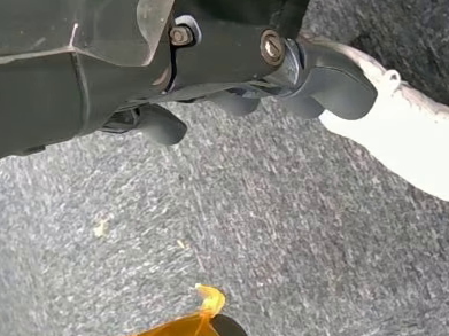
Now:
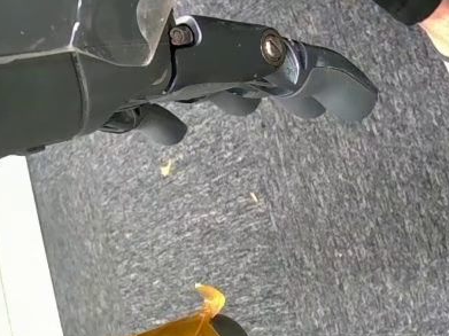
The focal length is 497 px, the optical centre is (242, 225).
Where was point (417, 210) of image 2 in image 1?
[318, 234]
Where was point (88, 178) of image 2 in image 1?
[27, 249]
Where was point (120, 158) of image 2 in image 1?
[55, 226]
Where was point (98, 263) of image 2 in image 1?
[43, 331]
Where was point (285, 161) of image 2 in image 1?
[203, 207]
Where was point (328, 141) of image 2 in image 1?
[238, 184]
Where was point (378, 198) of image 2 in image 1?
[285, 229]
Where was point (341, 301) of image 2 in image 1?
[268, 326]
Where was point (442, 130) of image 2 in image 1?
[327, 162]
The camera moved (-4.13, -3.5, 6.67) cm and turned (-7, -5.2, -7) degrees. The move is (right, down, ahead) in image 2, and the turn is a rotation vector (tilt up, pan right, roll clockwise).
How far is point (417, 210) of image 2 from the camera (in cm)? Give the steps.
Same point in image 1: (318, 234)
Lens distortion: small
Corrected for the turn = (318, 234) rotated by (7, 5.2, 7) degrees = (367, 185)
Disparity in x = 367 - 417 = -50 px
Pixels from centre = 367 - 242 = 125 px
Depth = (focal length × move right - pixels from centre × move ahead) / disparity = (497 × (-4.13) - 125 × 6.67) / (-50) = (-2052.61 - 833.75) / (-50) = -2886.36 / (-50) = 57.7 cm
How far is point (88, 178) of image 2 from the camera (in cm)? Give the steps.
Same point in image 1: (27, 249)
Lens distortion: small
Corrected for the turn = (27, 249) rotated by (7, 5.2, 7) degrees = (80, 166)
Disparity in y = 166 - 178 = -12 px
Pixels from centre = 166 - 225 = -59 px
Depth = (focal length × move down - pixels from centre × move ahead) / disparity = (497 × (-3.5) - (-59) × 6.67) / (-12) = (-1739.5 - (-393.53)) / (-12) = -1345.97 / (-12) = 112.2 cm
